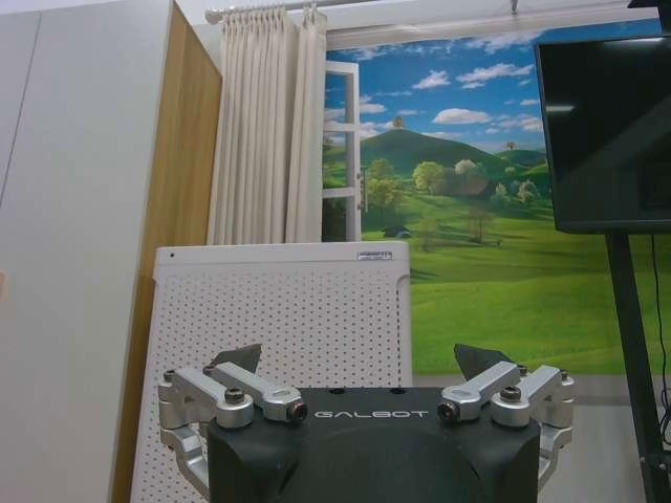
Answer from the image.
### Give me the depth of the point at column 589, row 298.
around 4.1 feet

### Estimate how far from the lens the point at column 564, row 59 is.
around 3.7 feet

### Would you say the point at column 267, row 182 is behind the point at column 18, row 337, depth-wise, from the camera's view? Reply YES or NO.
YES

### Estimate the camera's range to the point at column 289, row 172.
around 4.5 feet

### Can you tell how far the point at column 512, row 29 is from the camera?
around 4.9 feet

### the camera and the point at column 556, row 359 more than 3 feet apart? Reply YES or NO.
YES

